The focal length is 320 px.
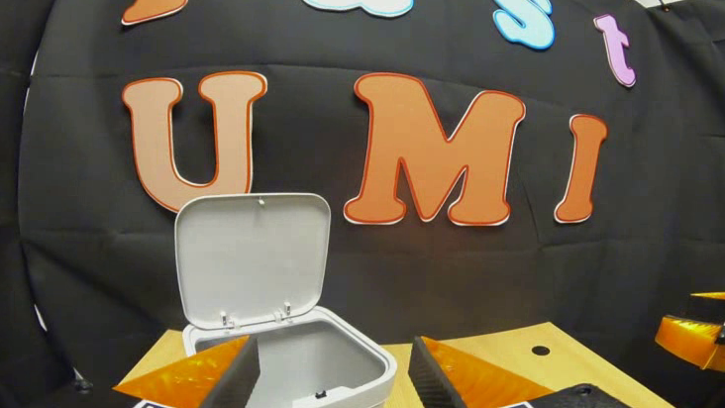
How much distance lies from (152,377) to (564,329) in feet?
3.79

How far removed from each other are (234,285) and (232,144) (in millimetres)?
298

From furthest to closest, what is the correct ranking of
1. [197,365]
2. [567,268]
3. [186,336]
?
1. [567,268]
2. [186,336]
3. [197,365]

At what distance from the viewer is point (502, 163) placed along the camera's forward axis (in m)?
0.62

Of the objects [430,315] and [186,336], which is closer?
[186,336]

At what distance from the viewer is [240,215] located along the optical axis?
35.2cm

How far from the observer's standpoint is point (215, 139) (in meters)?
0.53

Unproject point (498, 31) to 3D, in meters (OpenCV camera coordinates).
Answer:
(0.325, -0.442, 0.578)

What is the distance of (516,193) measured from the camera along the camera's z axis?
0.66 m

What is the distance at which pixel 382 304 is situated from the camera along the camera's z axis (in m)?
0.70

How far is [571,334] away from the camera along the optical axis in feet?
2.80

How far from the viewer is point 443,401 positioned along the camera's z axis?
9.2 cm

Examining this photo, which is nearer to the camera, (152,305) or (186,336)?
(186,336)

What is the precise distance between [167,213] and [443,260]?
23.73 inches

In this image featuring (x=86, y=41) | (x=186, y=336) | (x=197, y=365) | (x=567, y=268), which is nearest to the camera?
(x=197, y=365)

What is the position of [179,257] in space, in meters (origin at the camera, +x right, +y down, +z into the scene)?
(-0.210, 0.073, 0.319)

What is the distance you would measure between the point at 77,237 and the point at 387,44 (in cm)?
81.6

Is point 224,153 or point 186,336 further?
point 224,153

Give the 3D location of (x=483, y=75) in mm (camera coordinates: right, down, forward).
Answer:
(265, -305, 590)

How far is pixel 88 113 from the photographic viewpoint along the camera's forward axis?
458mm

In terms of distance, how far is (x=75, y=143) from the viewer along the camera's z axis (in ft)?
1.49

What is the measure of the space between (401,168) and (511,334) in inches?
25.79

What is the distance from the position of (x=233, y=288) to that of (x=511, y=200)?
1.945ft
